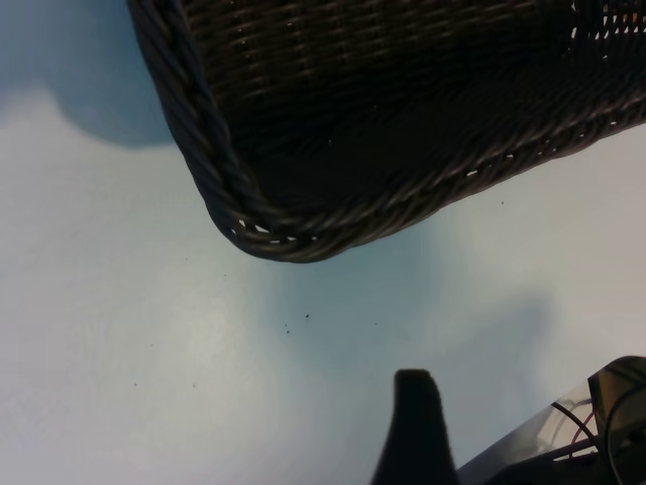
Q1. does the surface at (327, 160) sit closer to the lens than the surface at (506, 425) does
True or false?
A1. True

Q2. Of the surface at (287, 457) and the surface at (323, 225), which has the smaller depth? Reply in plain English.
A2. Comparing the surface at (287, 457) and the surface at (323, 225), the smaller distance from the camera belongs to the surface at (323, 225).

Q3. distance the surface at (506, 425) and the surface at (546, 97)
No need to be exact. Reply in plain English.
A3. The direct distance between the surface at (506, 425) and the surface at (546, 97) works out to 8 inches.

Q4. How far back from the lens is the surface at (546, 97)? No need to be exact. Reply in plain English.
A4. The camera sees the surface at (546, 97) at a depth of 8 inches.

Q5. The surface at (23, 149) is less than 4 inches from camera, true? True or false?
A5. False

Q6. How far is the surface at (327, 459) from me, looking through this camera? No need to be exact. Reply in plain English.
A6. The distance between the lens and the surface at (327, 459) is 10 inches.

